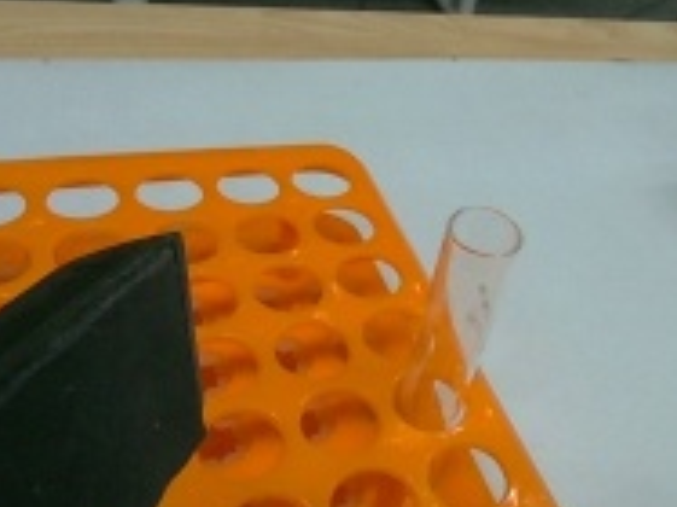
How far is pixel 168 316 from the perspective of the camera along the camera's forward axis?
0.287 feet

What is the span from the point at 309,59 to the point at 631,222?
205 millimetres

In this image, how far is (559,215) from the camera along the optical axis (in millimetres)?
337

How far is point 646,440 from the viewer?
0.816 feet

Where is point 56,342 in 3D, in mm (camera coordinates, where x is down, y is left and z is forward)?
(7, 23, 73)

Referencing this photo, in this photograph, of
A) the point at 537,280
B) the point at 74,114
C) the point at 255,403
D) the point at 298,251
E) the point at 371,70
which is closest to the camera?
the point at 255,403

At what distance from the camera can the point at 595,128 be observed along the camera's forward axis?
399 millimetres

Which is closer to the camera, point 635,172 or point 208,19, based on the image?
point 635,172

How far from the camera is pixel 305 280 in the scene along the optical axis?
0.221 meters

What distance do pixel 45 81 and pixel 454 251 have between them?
0.859ft

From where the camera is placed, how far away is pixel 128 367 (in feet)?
0.268

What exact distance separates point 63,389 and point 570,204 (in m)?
0.302

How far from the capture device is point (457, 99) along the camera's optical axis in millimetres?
402

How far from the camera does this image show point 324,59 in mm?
410

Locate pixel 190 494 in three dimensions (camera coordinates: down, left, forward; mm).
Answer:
(48, 29, 169)

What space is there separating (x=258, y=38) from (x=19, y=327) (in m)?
0.404

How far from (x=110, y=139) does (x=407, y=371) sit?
194mm

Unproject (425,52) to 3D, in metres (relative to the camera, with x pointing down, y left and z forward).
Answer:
(-0.123, -0.054, 0.478)

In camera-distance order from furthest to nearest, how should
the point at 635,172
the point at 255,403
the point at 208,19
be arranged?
the point at 208,19
the point at 635,172
the point at 255,403

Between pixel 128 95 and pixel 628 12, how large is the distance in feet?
7.012

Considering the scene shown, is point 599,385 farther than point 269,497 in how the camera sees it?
Yes

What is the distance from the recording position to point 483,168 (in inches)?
14.06

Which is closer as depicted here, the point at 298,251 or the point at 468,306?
the point at 468,306
